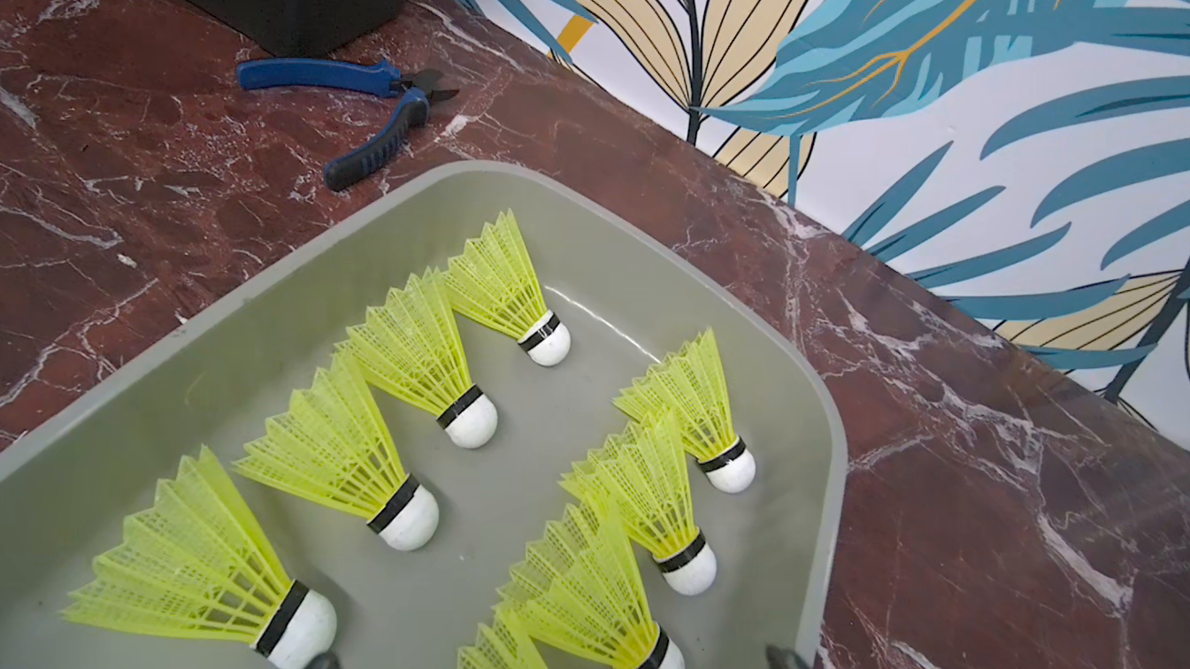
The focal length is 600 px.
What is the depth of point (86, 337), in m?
0.279
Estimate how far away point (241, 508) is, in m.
0.216
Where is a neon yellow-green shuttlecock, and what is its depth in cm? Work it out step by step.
Location: (327, 457)
Endpoints: (289, 406), (429, 537)
Span in the image = √((429 - 289)² + (537 - 406)²) = 192 px
Real span ≈ 7.8 cm
Depth = focal length × real span / span in the image = 600 × 7.8 / 192 = 24.4 cm
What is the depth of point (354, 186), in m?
0.391
